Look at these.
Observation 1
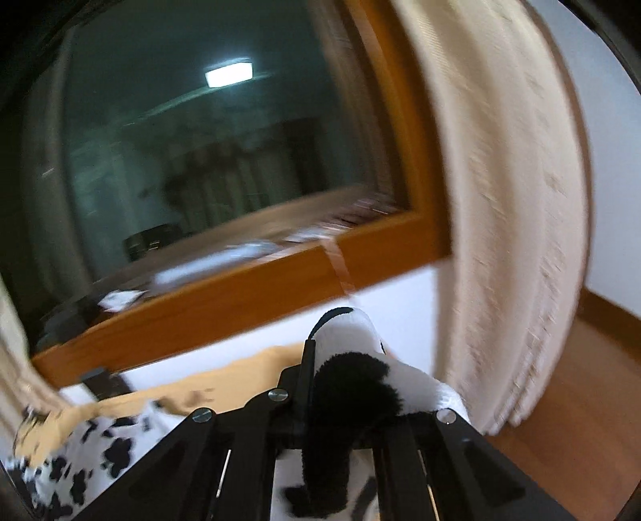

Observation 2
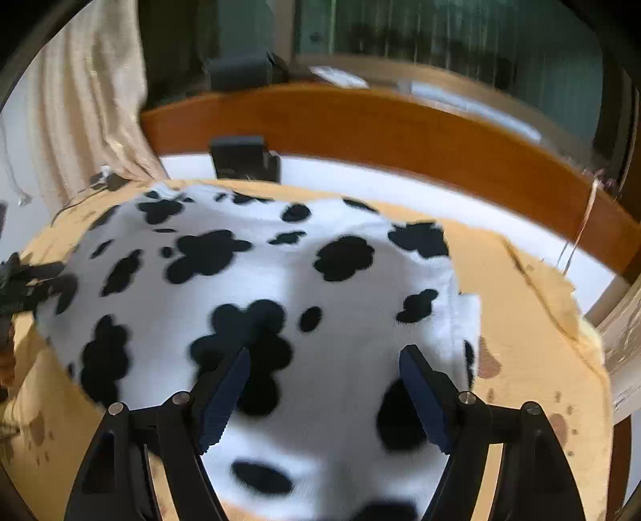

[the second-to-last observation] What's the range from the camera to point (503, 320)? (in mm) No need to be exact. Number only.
409
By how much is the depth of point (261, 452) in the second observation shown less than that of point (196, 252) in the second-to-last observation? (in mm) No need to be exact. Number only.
269
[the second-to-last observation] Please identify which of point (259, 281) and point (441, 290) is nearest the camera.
point (259, 281)
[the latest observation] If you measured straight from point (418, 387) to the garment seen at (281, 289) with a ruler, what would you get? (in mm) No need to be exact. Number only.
130
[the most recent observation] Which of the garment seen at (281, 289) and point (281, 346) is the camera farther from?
garment seen at (281, 289)
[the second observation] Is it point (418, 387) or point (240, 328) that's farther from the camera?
point (240, 328)
